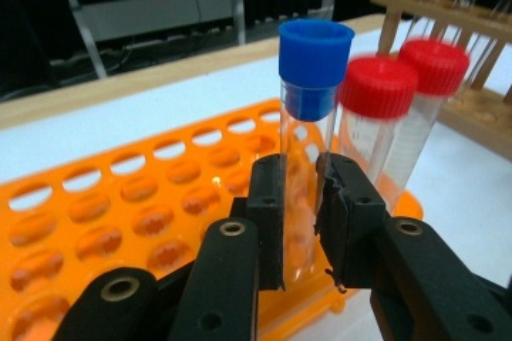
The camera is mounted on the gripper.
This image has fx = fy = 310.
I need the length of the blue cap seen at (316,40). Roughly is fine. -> About 2 cm
